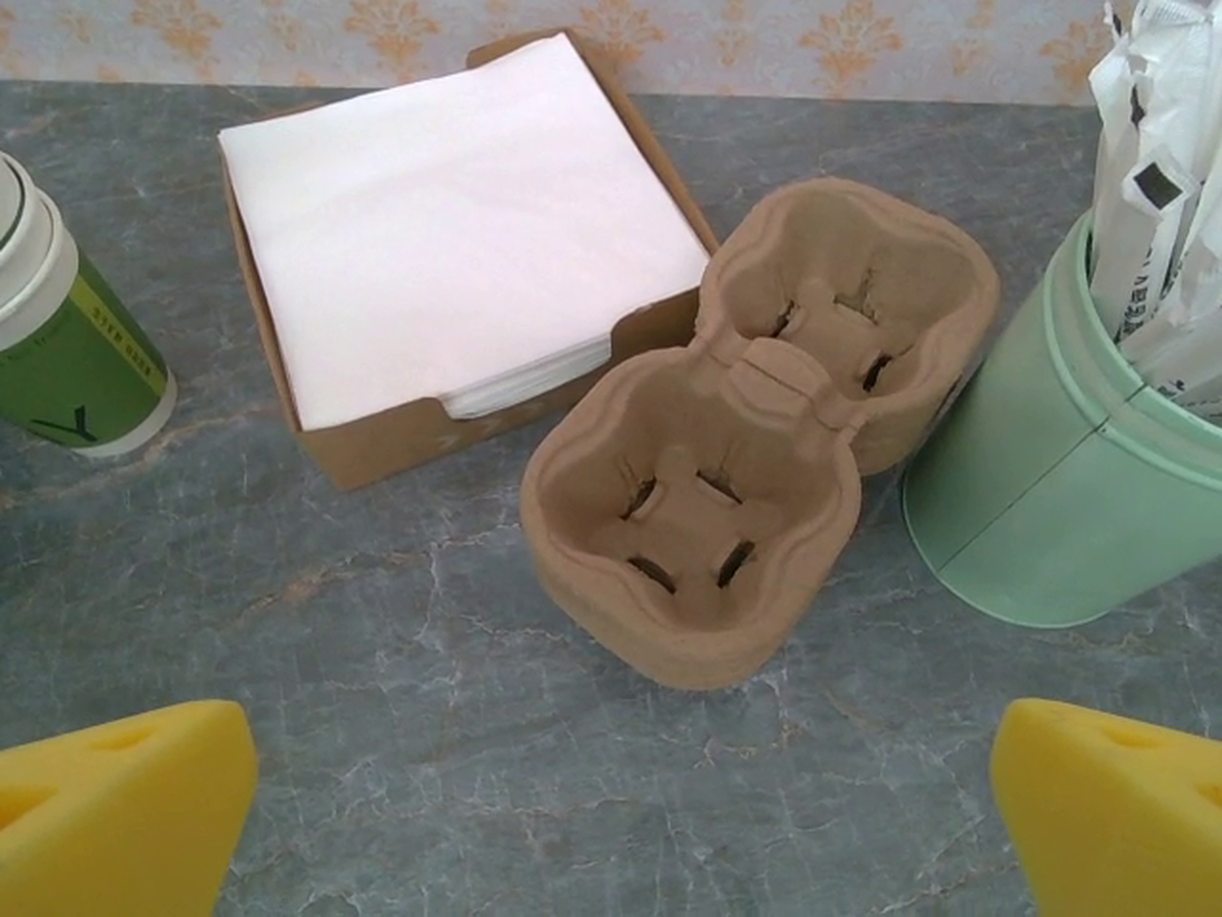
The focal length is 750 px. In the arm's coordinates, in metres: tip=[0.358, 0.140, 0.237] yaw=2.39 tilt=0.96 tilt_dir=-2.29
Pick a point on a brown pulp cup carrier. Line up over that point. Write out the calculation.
Brown pulp cup carrier: pixel (694, 495)
Going straight down, the gripper lands at: (649, 820)
Gap right in the image ≈ 0.021 m
Gap up in the image ≈ 0.115 m
Image right, in the arm's axes = (cos(yaw), sin(yaw)) = (cos(2.39), sin(2.39)) = (-0.731, 0.683)
Image up, in the arm's axes = (-sin(yaw), cos(yaw)) = (-0.683, -0.731)
Move = gap right × image right + gap up × image up = 0.021 × (-0.731, 0.683) + 0.115 × (-0.683, -0.731) = (-0.094, -0.070) m
New position = tip + move = (0.358, 0.140) + (-0.094, -0.070) = (0.264, 0.070) m
Length of the move = √((-0.094)² + (-0.070)²) = 0.117 m
Lined up before the move (within 0.02 m)? 0.117 ≥ 0.02, so no
